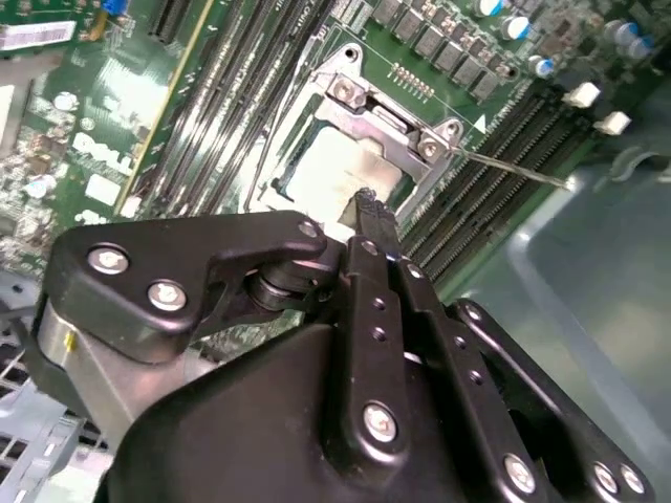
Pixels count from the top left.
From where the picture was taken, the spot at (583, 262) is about 17 cm away.
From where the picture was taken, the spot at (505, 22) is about 16 cm away.
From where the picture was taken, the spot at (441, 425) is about 8 cm away.
